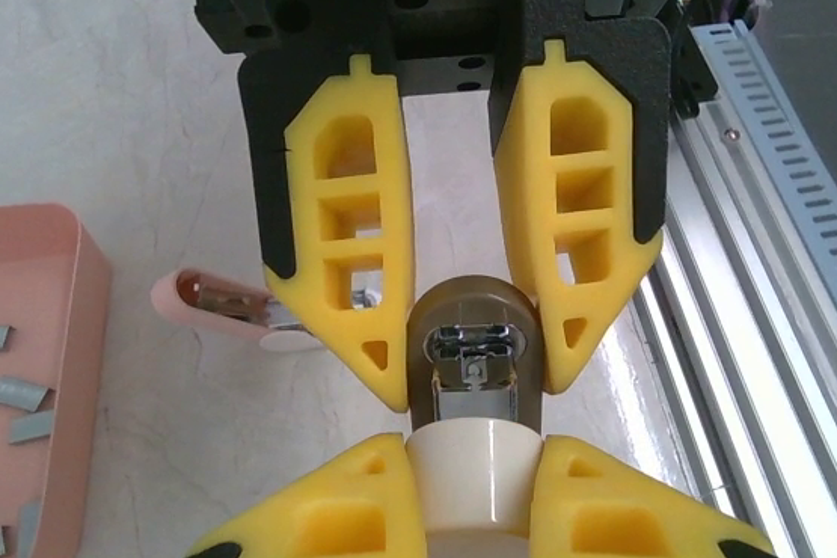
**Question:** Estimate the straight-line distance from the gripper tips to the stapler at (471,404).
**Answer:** 0.5in, roughly.

